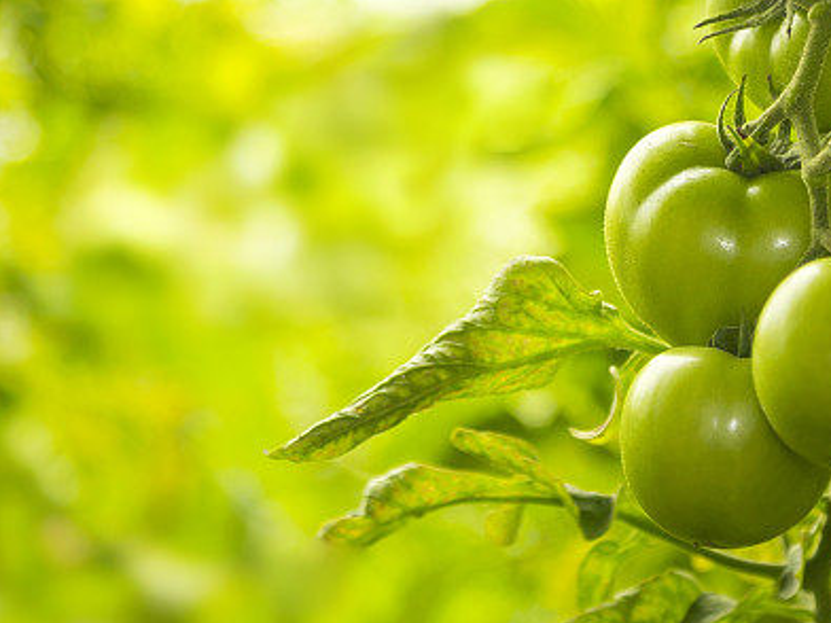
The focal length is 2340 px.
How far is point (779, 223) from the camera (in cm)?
65.3
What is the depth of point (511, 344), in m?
0.698
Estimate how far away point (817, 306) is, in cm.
59.3
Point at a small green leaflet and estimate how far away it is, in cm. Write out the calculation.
Position in the image: (482, 354)
Opposite edges: (274, 456), (600, 299)
Size in the image = √((600 − 274)² + (456 − 299)²) = 362 px
Physical size ≈ 10.8 cm
Distance from the camera = focal length × physical size ÷ size in the image = 2340 × 10.8 ÷ 362 = 69.8 cm
